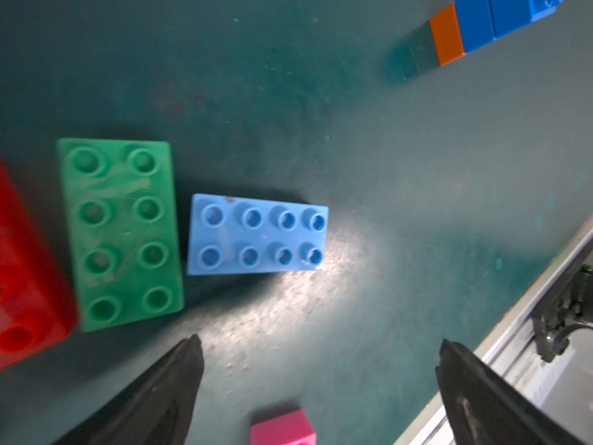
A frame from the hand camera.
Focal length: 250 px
Left/right offset of the pink brick near column 288, row 430 with respect to the end effector? (Unit: m) Tell me briefly.
Probably 0.018 metres to the left.
Distance the end effector must still advance to draw even with the pink brick near column 288, row 430? (Unit: m) Tell me briefly.
About 0.008 metres.
distance left right from fingers to the green brick near column 118, row 181? (Unit: m) Reply in plain English.
For the green brick near column 118, row 181: 0.071 metres to the left.
Using the camera on the wrist, should the hand be nudged up or down to point right at the pink brick near column 288, row 430? Tell me briefly.
Nudge it down.
As seen by the hand camera, should the hand move up or down to line up on the green brick near column 118, row 181? Tell me briefly.
In the picture, up.
how far forward along the gripper's axis is the green brick near column 118, row 181 relative to the finger tips
(Unit: m) Tell me briefly.
Approximately 0.021 metres.
